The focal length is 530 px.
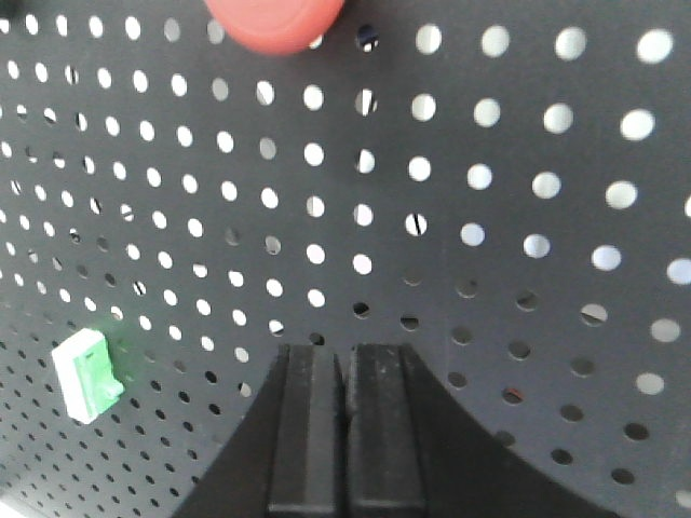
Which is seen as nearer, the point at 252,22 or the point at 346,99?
the point at 252,22

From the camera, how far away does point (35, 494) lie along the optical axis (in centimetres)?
35.0

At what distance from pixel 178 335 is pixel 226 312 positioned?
31mm

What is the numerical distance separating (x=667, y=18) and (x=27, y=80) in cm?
21.6

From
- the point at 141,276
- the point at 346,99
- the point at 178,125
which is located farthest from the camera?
the point at 141,276

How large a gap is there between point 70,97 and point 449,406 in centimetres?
18.5

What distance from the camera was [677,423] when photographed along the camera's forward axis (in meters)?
0.145

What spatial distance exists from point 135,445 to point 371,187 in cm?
19.4

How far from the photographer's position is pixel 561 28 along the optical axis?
128mm

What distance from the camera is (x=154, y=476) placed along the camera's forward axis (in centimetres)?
27.0

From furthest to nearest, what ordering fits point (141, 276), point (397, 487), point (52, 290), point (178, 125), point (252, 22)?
point (52, 290) → point (141, 276) → point (178, 125) → point (252, 22) → point (397, 487)

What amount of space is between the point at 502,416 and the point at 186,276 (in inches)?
4.91

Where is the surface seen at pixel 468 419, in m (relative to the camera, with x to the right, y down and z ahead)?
(0.019, 0.028, 0.084)

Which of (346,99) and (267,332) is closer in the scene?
(346,99)

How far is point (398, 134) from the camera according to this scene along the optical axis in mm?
153

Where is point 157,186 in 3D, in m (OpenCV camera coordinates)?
(-0.069, -0.020, 0.198)

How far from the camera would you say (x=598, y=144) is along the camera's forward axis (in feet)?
0.432

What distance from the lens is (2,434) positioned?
338mm

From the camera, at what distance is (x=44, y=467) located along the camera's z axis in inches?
12.88

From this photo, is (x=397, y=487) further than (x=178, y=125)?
No

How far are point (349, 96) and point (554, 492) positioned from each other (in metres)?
0.118

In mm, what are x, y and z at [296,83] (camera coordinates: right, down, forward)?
(-14, -48, 161)

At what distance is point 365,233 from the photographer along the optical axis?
0.553 ft
